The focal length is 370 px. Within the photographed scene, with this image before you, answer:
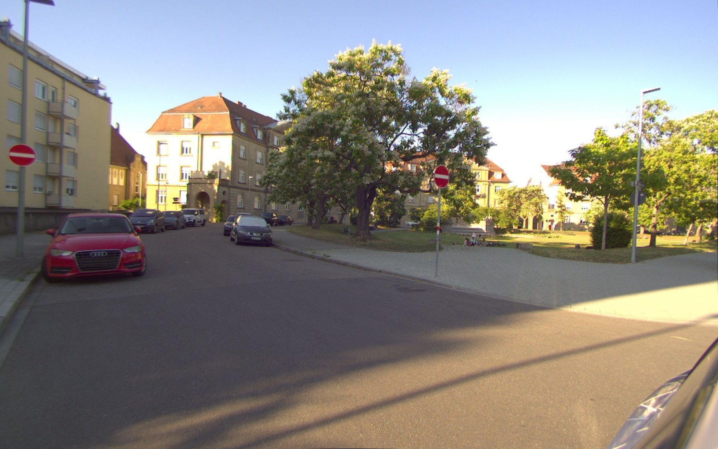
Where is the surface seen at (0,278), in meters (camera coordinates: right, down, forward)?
(-6.80, 1.08, 7.14)

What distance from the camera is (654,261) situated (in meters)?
15.7

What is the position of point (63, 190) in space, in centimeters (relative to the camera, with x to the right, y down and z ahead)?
(-2907, -284, 3714)

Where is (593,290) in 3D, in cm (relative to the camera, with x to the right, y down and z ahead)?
(558, 157, 865)

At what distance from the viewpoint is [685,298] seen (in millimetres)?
8274

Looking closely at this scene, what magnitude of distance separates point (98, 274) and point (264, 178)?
3020 cm

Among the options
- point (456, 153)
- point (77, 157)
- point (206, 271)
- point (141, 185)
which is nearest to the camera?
point (206, 271)

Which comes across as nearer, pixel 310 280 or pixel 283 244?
pixel 310 280

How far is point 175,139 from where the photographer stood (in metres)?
61.2

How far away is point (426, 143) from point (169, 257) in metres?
13.7

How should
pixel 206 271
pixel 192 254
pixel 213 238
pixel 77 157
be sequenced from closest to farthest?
pixel 206 271 < pixel 192 254 < pixel 213 238 < pixel 77 157

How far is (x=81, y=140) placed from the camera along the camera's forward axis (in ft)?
130

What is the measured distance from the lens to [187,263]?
10463 mm

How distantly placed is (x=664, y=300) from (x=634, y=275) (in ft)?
12.0

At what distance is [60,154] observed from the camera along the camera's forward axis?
3648cm

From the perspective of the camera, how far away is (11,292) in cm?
618

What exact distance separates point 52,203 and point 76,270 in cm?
3553

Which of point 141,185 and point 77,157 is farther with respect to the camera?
point 141,185

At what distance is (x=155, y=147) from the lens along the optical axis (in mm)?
61926

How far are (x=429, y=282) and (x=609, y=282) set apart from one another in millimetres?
4882

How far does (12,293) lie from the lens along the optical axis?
6079mm

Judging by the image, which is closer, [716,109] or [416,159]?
[416,159]

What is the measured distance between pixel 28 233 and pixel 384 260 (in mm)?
17731
